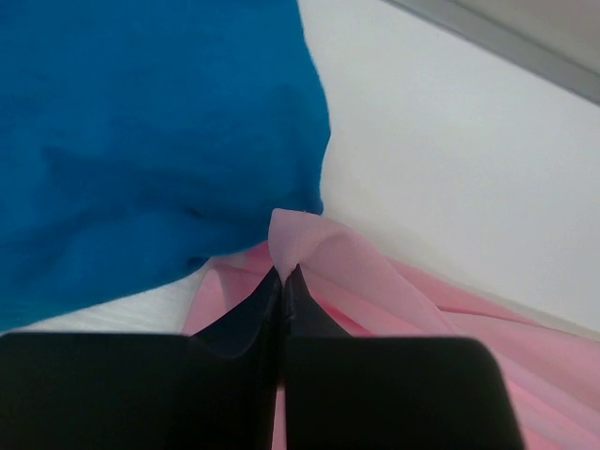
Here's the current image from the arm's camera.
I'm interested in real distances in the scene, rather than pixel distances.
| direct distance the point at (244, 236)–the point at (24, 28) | 3.7 inches |
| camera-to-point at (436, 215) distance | 10.0 inches |
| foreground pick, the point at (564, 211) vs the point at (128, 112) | The point at (128, 112) |
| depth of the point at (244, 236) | 5.8 inches |
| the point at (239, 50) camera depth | 4.6 inches |
